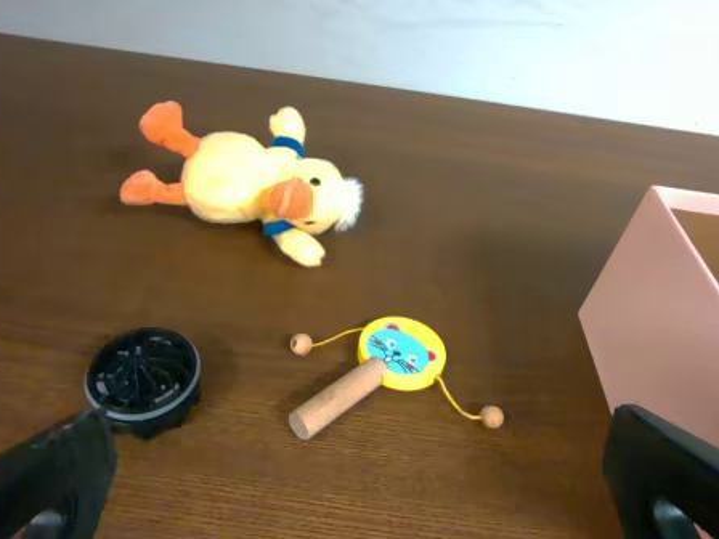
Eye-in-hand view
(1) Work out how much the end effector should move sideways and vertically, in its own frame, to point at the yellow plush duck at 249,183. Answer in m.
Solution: 0.07 m to the left and 0.04 m down
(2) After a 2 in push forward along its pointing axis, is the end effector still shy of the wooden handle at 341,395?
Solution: Yep
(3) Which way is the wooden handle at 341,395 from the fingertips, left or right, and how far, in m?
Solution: 0.01 m to the left
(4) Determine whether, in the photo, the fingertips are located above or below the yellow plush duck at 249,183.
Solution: Below
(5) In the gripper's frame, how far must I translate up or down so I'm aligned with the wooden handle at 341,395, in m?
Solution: 0.10 m down
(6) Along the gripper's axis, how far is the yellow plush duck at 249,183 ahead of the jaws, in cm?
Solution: About 25 cm
